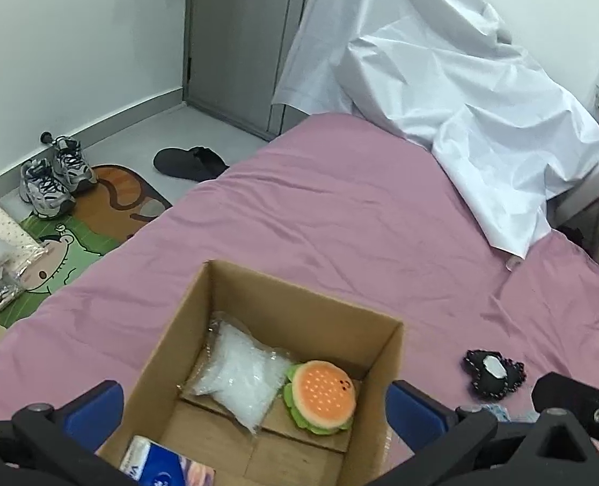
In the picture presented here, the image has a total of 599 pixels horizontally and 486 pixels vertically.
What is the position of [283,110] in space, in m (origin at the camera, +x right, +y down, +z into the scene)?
(-0.048, -0.472, 1.373)

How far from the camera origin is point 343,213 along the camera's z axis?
0.490 metres

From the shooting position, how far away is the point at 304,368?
30.0 centimetres

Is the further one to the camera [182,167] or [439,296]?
[182,167]

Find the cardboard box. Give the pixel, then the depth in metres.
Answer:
(304,301), 0.284 metres

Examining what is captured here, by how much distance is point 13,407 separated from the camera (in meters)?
0.245

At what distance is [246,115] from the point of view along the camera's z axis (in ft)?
4.834

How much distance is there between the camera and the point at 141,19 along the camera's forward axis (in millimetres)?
1189

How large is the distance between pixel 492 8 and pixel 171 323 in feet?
3.142

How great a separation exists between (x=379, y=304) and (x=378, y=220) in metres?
0.135

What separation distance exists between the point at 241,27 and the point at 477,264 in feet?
3.967

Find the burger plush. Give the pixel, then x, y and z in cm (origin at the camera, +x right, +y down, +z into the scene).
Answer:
(321, 395), at (1.8, 11.2, 28.1)

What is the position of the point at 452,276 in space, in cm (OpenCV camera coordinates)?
(18.2, 3.6, 45.0)

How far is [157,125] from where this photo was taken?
143.6 cm

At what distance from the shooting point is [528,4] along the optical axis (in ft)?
2.451

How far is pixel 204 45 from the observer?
140.6 centimetres

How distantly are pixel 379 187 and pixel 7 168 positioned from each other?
45.23 inches

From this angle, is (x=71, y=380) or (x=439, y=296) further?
(x=439, y=296)

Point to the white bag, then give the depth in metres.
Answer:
(238, 383), 0.282 metres

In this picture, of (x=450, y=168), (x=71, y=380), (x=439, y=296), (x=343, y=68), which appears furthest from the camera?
(x=343, y=68)
